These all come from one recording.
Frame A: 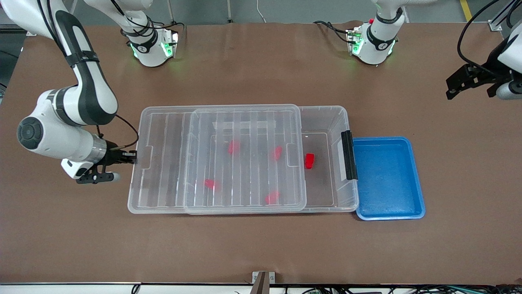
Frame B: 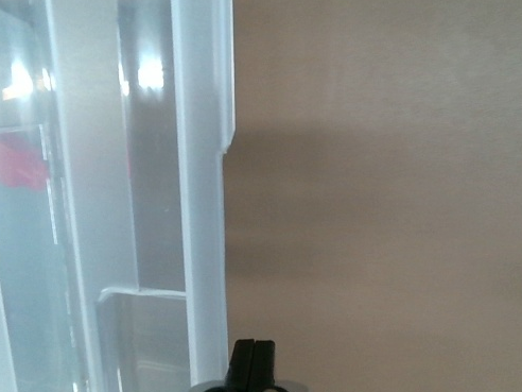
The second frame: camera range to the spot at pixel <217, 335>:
182 mm
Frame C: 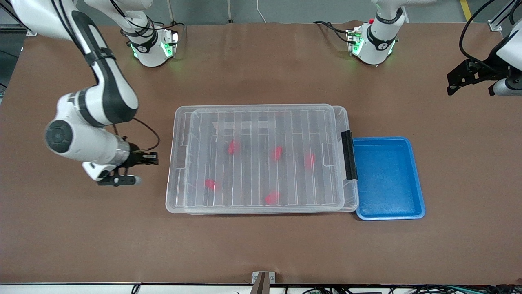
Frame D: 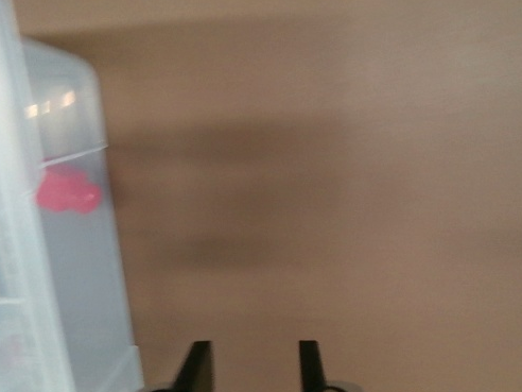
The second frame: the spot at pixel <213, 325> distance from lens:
180 mm
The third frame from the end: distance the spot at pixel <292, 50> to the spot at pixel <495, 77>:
138 mm
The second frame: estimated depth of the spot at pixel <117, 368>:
257 mm
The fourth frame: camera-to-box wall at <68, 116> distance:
321 mm
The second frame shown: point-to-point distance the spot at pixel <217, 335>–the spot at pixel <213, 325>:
5 mm
